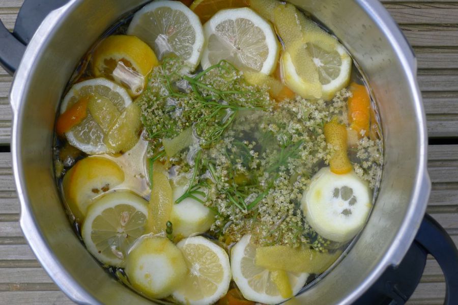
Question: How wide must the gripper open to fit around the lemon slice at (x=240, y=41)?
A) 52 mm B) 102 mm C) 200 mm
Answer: A)

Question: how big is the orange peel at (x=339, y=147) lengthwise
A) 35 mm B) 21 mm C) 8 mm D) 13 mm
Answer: A)

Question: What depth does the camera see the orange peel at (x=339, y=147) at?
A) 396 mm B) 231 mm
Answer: A)

